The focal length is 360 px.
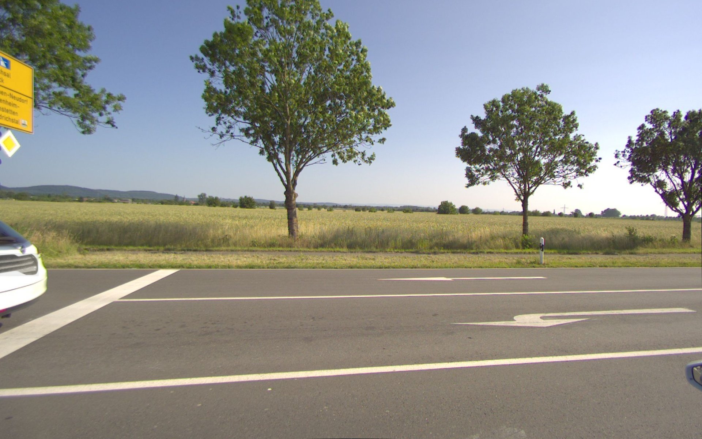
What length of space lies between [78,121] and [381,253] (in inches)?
661

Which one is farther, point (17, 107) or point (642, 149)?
point (642, 149)

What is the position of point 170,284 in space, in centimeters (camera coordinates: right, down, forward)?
(-364, 119, 717)

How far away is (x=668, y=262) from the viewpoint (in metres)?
14.2

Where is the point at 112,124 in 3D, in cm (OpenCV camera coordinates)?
(-1260, -493, 1883)

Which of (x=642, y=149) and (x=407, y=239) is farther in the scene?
(x=642, y=149)

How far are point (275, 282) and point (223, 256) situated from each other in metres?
6.18

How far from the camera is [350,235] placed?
842 inches

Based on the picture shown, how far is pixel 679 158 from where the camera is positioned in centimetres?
2632

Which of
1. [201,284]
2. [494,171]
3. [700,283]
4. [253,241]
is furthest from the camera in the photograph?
[494,171]

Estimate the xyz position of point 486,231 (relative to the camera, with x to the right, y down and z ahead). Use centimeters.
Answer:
(967, 65, 2612)

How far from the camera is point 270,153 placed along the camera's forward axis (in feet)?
65.9

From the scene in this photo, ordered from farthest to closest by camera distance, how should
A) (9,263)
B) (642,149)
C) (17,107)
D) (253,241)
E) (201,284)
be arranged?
(642,149), (253,241), (17,107), (201,284), (9,263)

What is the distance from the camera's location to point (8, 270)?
339 centimetres

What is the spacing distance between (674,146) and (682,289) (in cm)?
2071

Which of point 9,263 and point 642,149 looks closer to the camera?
point 9,263

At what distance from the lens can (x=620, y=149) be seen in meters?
26.6

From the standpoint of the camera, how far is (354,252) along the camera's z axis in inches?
605

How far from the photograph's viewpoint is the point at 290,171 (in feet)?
62.8

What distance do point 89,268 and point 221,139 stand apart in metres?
11.4

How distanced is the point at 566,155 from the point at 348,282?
19471mm

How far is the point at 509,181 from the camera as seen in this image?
23.2 m

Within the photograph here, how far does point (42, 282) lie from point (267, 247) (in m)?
14.1
